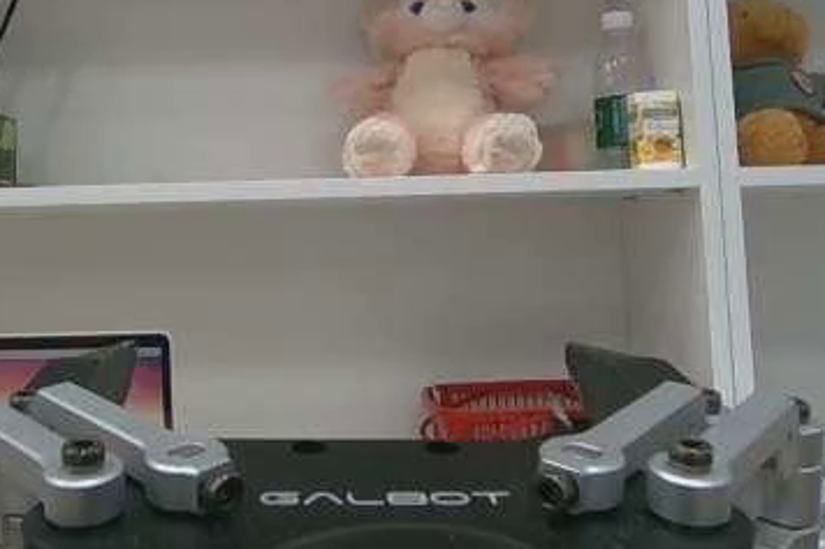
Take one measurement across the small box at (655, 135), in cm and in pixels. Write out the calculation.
Physical size: about 7.6 cm
Edge pixels: (655, 91), (655, 167)
Size in the image = 167 - 91 = 76 px
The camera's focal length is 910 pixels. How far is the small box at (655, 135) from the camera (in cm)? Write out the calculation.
Depth = focal length * physical size / size in the image = 910 * 7.6 / 76 = 91.0 cm
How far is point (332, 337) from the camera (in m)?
1.079
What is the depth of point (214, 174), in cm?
109.7
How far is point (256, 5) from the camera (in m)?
1.120
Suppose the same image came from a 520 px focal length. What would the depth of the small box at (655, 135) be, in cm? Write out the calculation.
Depth = focal length * physical size / size in the image = 520 * 7.6 / 76 = 52.0 cm
